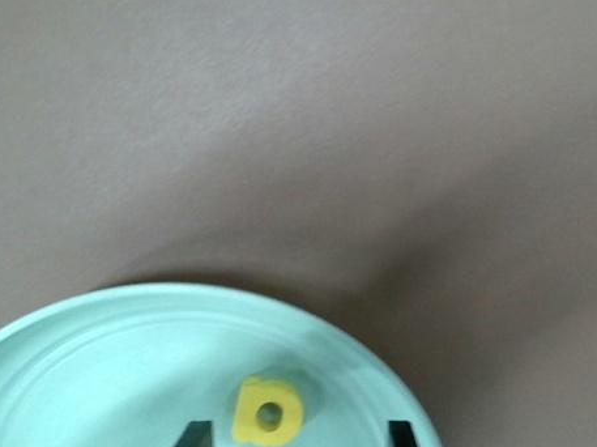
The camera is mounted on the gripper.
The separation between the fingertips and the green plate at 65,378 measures 88 millimetres.
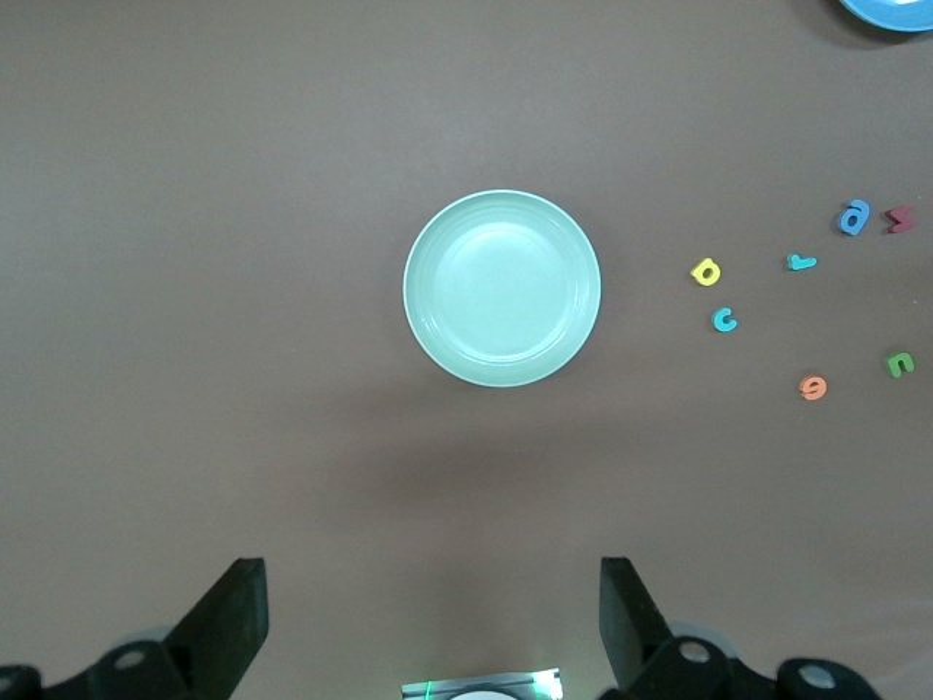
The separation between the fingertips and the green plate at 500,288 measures 442 millimetres.
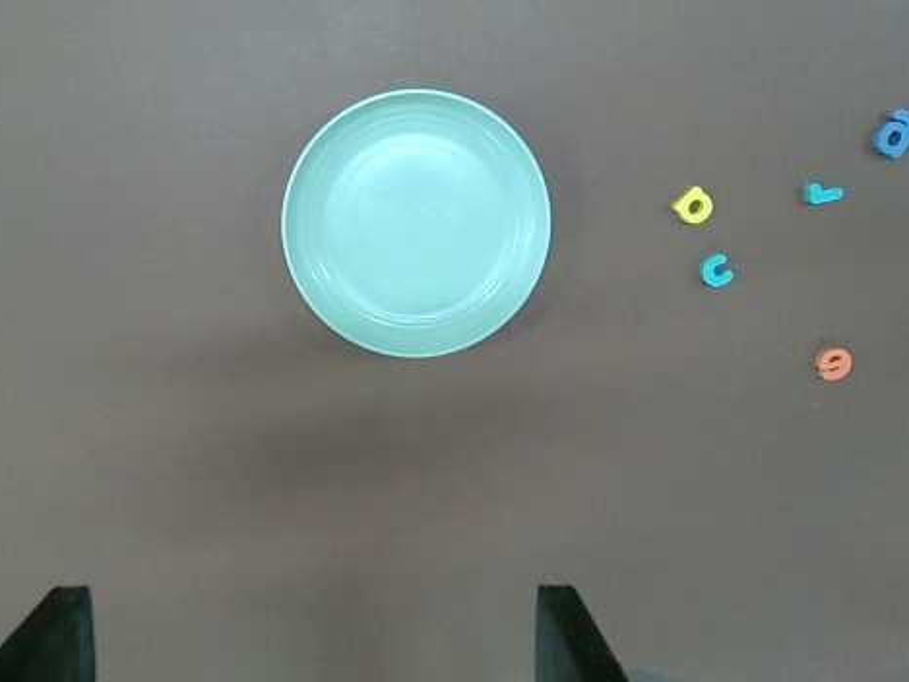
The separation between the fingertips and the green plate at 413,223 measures 430 millimetres.
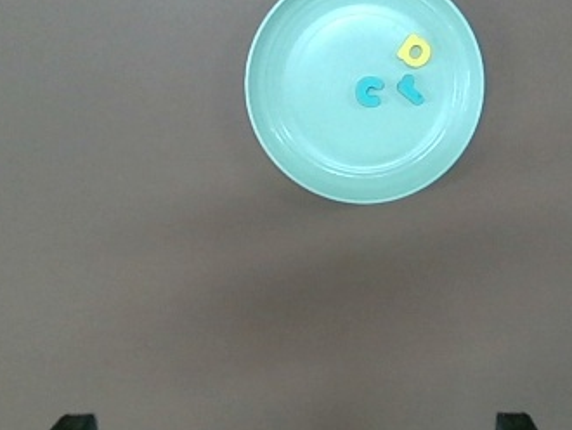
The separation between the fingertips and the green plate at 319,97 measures 430 millimetres.
